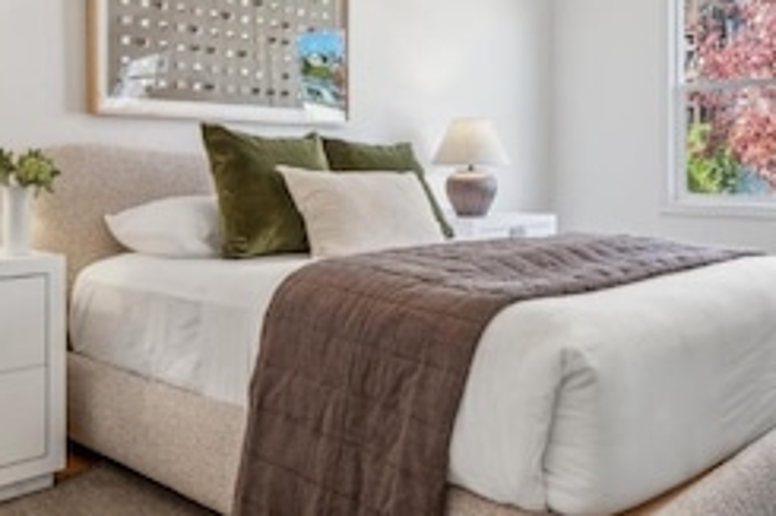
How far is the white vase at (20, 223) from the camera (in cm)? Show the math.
Endpoints: (17, 185), (17, 254)
True size: about 21.1 cm
Apparent size = 254 - 185 = 69 px
Focal length: about 820 px
Depth = focal length * true size / apparent size = 820 * 21.1 / 69 = 250.8 cm
